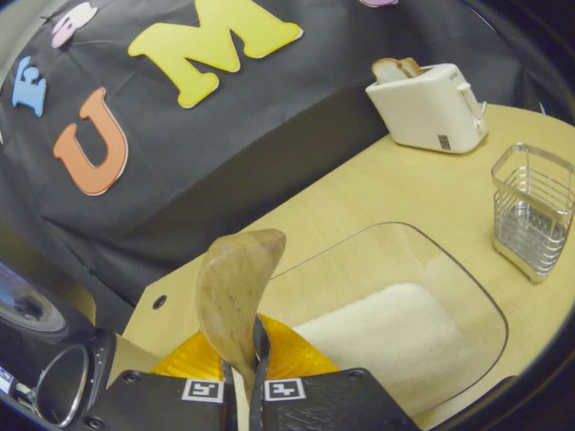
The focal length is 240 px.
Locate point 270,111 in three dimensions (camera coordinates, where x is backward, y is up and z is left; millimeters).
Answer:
(-515, 274, 27)

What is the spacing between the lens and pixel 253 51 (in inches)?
16.95

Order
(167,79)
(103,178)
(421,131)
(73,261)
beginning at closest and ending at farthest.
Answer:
1. (421,131)
2. (167,79)
3. (103,178)
4. (73,261)

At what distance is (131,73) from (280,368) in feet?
2.390

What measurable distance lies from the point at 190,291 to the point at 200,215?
0.826 ft

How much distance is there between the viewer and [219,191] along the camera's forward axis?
618 mm

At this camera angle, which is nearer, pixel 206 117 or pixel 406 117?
pixel 406 117

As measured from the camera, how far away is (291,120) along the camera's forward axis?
0.529m

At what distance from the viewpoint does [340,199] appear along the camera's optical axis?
0.523 metres

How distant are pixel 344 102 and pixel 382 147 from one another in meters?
0.183

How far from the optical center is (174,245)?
0.707 metres

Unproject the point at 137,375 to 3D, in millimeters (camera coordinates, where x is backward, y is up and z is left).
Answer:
(-57, -67, 51)

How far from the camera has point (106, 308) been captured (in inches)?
30.81

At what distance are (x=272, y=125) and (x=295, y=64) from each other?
17.9 centimetres

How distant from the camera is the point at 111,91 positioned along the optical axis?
453mm

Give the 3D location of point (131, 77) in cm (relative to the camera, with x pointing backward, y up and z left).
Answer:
(-44.1, 43.0, 37.5)

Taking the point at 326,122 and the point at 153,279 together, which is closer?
the point at 326,122

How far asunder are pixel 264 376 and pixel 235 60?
60.9 cm

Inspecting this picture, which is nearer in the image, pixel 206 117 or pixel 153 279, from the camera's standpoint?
pixel 206 117

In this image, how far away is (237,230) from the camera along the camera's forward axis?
0.695 meters

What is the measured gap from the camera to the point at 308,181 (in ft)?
2.058

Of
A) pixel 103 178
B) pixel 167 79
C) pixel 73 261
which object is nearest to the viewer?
pixel 167 79

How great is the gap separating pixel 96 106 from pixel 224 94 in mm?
391
